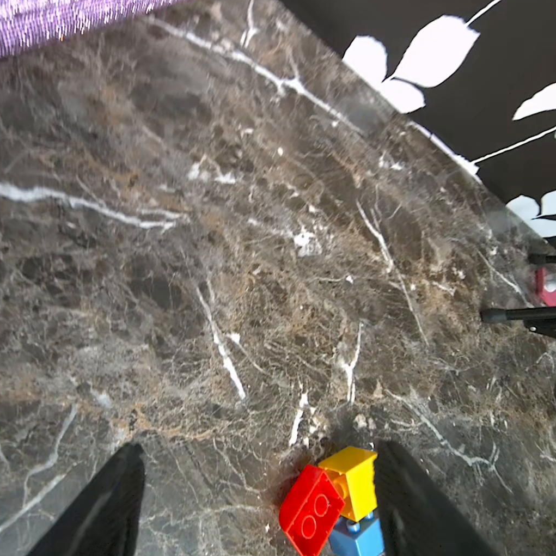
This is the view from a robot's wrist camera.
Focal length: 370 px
> Are the fingertips left or right of the yellow brick at (x=348, y=467) from this viewpoint?
Left
> If the gripper stays put, does the blue brick at (x=355, y=539) need to shift left to align with it? Write 1 for yes and 0 for no.
1
> Would the small red plastic brick at (x=312, y=508) be too far away for the gripper fingertips to reach if they can move at most 30 centimeters in a straight line? Write 1 for yes and 0 for no.
0
